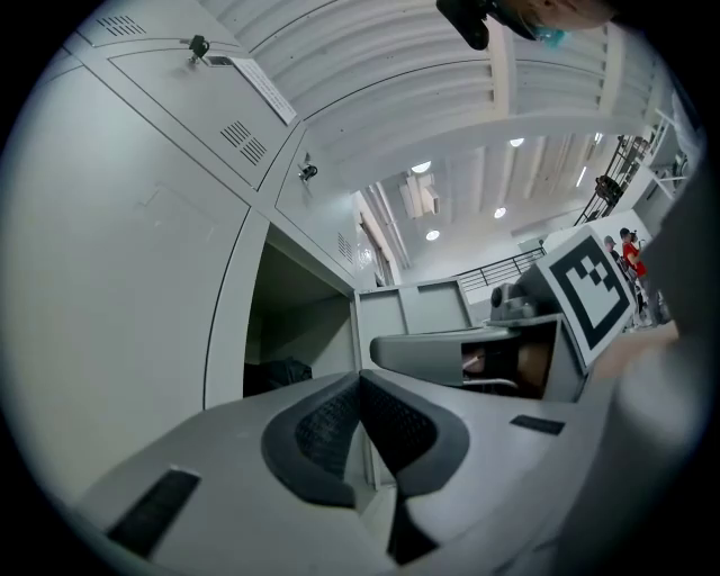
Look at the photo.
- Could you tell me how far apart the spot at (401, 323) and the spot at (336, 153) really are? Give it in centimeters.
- 165.6cm
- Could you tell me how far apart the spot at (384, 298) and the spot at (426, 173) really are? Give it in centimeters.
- 496.6cm
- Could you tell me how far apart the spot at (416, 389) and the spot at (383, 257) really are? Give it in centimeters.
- 598.1cm
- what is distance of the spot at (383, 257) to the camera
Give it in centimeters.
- 590.4cm
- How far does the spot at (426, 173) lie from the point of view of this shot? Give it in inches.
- 153.2in
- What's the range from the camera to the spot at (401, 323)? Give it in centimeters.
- 35.2cm
